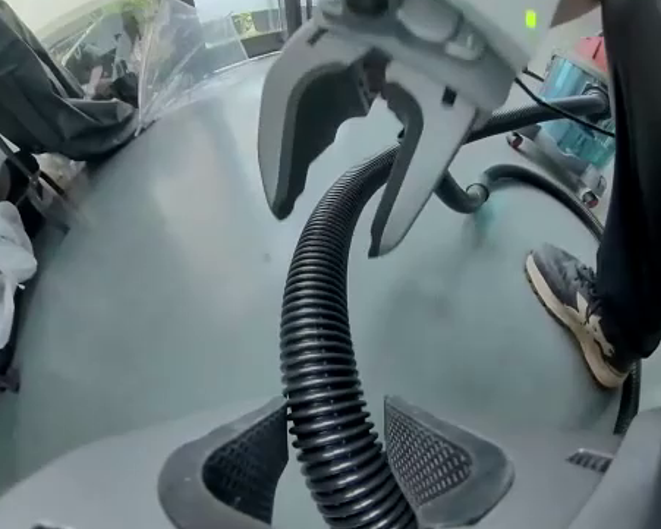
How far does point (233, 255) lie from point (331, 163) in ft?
0.940

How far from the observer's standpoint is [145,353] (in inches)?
10.71

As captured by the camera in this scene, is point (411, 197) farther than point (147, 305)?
No

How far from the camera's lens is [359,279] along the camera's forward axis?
33.1cm

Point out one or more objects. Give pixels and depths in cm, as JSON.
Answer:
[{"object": "hose", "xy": [312, 346], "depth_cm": 10.5}]

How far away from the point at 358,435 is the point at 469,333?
0.896 ft

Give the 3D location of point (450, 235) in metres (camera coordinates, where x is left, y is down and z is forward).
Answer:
(-0.212, -0.056, 0.366)

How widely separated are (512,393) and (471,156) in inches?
21.66

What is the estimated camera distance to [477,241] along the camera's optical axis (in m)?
0.359

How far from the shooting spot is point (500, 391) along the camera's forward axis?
0.233 meters

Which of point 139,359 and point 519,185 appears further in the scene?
point 519,185

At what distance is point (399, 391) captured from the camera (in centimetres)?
24.4

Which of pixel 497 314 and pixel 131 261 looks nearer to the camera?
pixel 497 314

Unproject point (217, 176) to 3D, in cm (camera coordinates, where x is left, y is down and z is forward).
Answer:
(26.1, -21.0, 47.9)

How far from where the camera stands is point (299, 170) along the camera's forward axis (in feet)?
0.438

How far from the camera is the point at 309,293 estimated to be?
4.62 inches

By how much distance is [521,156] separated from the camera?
20.59 inches

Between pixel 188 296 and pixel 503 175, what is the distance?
709mm
